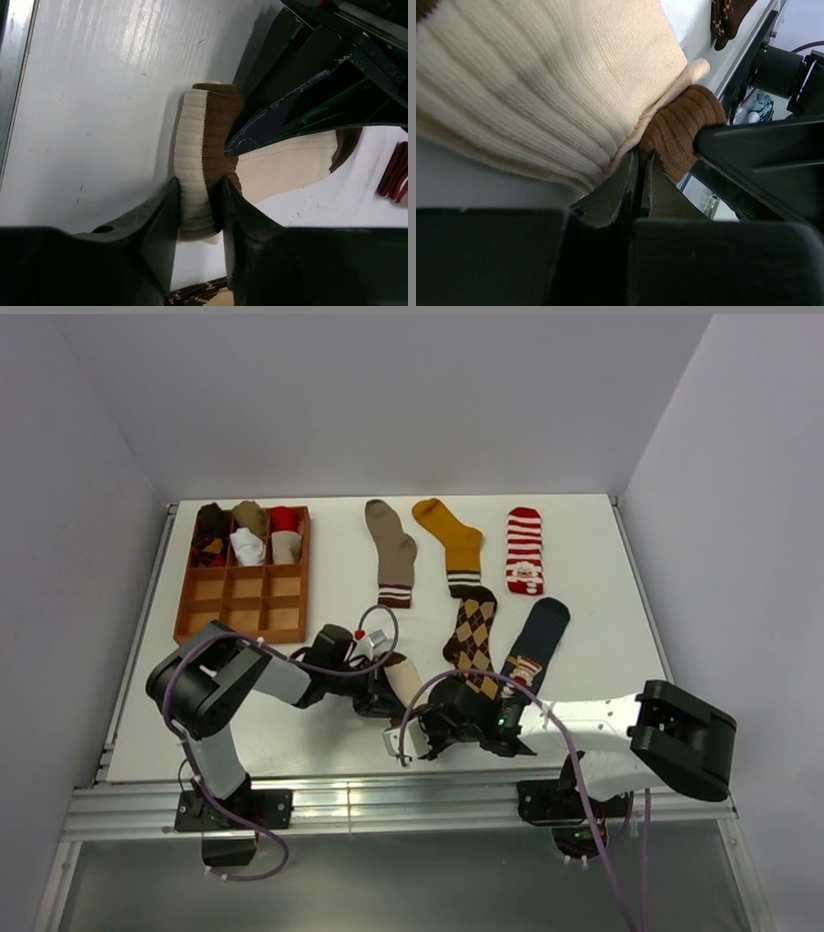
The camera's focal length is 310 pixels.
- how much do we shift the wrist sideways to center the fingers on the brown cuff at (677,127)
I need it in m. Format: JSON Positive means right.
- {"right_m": 0.016}
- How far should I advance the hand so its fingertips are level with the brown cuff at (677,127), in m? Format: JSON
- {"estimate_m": 0.012}
